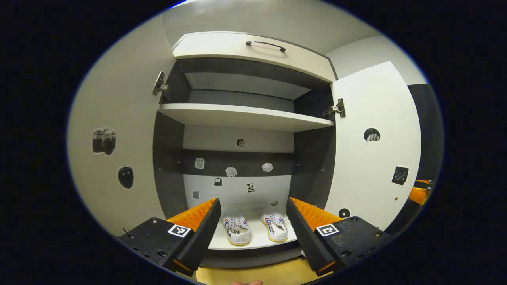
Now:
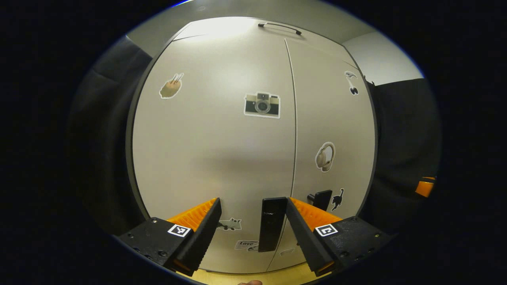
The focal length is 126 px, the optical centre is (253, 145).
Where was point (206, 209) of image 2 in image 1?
on the gripper
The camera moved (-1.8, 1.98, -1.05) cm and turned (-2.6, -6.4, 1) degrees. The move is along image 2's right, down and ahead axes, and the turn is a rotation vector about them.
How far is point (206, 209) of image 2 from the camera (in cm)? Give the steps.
Same point in image 1: it moves with the camera, so can't triangulate
Depth by eye ~ 11.3 cm
